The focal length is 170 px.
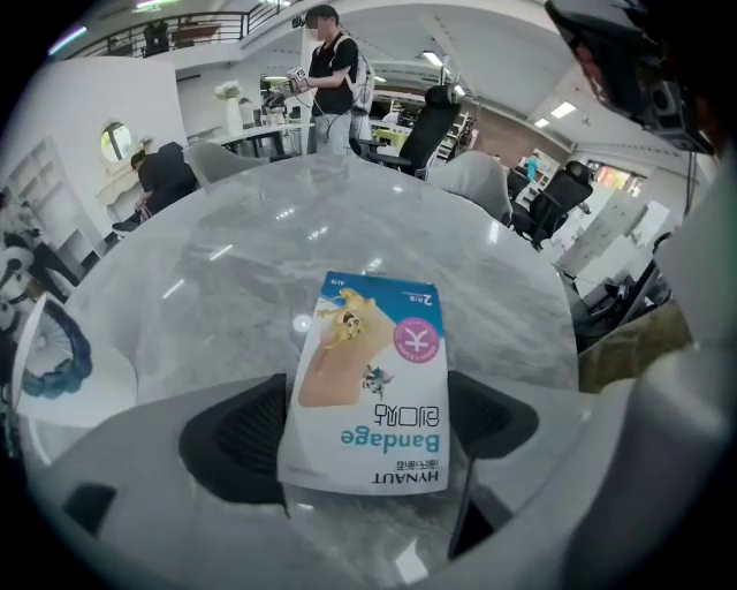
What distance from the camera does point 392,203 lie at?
0.837 ft

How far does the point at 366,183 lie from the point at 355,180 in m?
0.02

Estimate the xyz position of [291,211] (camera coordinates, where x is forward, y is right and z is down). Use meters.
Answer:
(0.212, -0.105, -0.107)

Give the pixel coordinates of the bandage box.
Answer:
[371, 386]

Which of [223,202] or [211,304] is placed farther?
[223,202]

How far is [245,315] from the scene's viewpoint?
122 millimetres

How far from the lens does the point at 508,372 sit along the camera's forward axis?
0.398 ft

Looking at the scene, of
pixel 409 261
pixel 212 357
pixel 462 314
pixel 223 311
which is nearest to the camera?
pixel 212 357

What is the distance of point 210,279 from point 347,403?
17.4 cm

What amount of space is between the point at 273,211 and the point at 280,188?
0.265 ft

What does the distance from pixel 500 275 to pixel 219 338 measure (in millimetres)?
303

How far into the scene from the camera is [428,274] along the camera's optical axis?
174mm

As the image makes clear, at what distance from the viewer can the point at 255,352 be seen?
108mm

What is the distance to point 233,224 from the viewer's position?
0.611ft

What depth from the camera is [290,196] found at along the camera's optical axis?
237 millimetres

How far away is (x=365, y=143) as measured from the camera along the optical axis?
108.3 cm

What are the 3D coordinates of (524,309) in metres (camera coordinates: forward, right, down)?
(0.167, 0.186, 0.023)

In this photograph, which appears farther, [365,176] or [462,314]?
[365,176]
